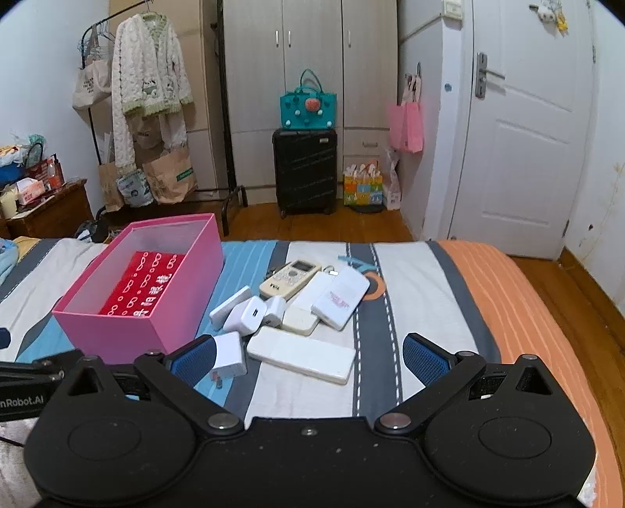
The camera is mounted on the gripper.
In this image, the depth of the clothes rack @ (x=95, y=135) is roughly 140.3 centimeters.
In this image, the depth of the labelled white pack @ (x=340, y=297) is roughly 44.2 centimeters.
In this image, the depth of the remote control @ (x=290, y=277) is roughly 50.8 centimeters.
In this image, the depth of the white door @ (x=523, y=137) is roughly 99.2 centimeters.
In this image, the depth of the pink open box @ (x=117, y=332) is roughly 30.8 centimeters.
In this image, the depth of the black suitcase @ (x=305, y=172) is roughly 159.0 centimeters.
